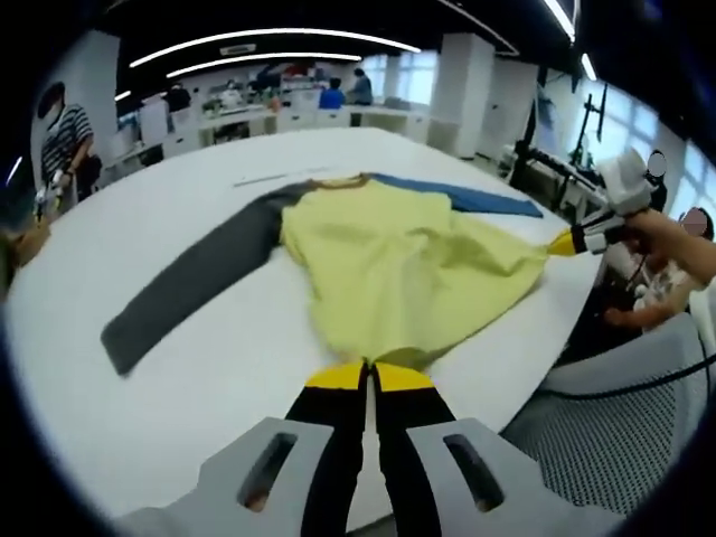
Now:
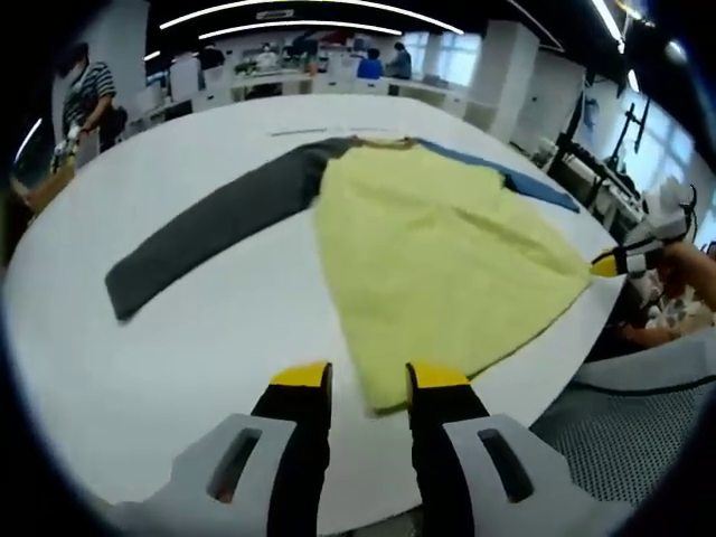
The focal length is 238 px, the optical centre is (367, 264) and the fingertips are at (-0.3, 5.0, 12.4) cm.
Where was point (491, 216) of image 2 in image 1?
[445, 238]
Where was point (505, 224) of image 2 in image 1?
[459, 243]
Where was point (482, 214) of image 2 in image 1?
[437, 237]
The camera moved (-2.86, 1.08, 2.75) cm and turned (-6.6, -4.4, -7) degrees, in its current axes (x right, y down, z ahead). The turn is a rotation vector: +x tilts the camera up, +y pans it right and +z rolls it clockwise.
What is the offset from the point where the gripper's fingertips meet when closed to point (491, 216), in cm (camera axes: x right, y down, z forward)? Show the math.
Match in image 1: (445, 238)
Lens distortion: too large to triangulate
Estimated depth ≈ 28.3 cm
Right of the camera ≈ 16.7 cm
Down from the camera ≈ -6.4 cm
Offset = (right, down, depth) − fingertips = (16.7, -6.4, 28.3) − (-0.3, 5.0, 12.4) = (17.0, -11.4, 15.9) cm
Is that point where the fingertips would close? no
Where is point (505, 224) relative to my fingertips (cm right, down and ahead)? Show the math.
Match in image 1: (459, 243)
Lens distortion: too large to triangulate
Estimated depth ≈ 27.4 cm
Right of the camera ≈ 18.3 cm
Down from the camera ≈ -5.3 cm
Offset = (right, down, depth) − fingertips = (18.3, -5.3, 27.4) − (-0.3, 5.0, 12.4) = (18.6, -10.3, 15.0) cm
Is that point where the fingertips would close? no
